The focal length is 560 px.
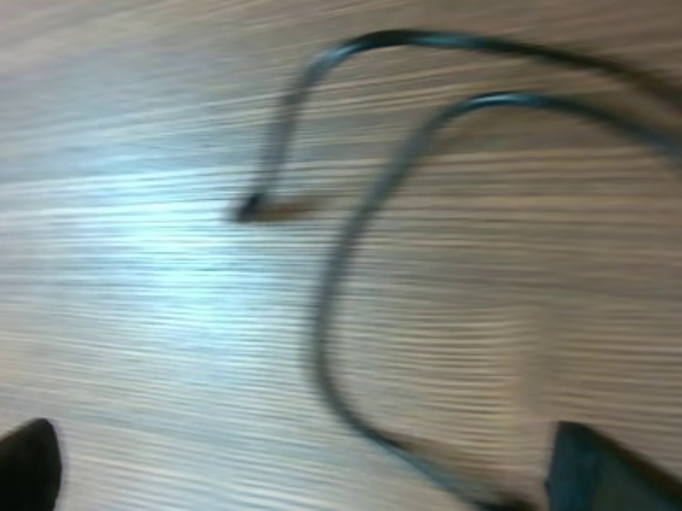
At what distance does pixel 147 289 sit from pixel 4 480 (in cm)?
14.1

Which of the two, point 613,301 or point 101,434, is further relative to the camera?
point 101,434

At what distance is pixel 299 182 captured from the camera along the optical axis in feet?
0.616

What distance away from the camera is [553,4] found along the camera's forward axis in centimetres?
15.9

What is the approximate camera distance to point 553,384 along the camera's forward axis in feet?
0.517

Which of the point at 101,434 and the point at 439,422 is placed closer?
the point at 439,422

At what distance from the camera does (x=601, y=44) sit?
0.154 m

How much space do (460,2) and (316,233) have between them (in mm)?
84

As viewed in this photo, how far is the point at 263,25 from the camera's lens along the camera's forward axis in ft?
0.637

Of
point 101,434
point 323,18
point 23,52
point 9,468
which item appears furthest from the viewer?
point 23,52

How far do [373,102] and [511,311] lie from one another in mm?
77

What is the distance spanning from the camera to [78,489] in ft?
0.731

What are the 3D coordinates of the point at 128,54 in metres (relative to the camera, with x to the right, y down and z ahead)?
(-0.085, -0.080, 0.217)

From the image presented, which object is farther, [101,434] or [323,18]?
[101,434]

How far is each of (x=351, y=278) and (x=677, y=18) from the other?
114mm

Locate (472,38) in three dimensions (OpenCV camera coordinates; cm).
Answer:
(3.9, -6.5, 16.7)

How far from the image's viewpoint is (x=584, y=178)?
0.509 feet

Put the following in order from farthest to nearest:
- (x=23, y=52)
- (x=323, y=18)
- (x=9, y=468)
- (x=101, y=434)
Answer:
(x=23, y=52) → (x=101, y=434) → (x=323, y=18) → (x=9, y=468)

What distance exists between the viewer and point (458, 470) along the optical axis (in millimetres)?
167

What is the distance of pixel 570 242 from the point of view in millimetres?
156

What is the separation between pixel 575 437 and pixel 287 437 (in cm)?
11.6

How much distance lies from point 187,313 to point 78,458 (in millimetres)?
81

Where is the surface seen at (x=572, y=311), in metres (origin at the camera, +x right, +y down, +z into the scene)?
(0.063, 0.015, 0.156)
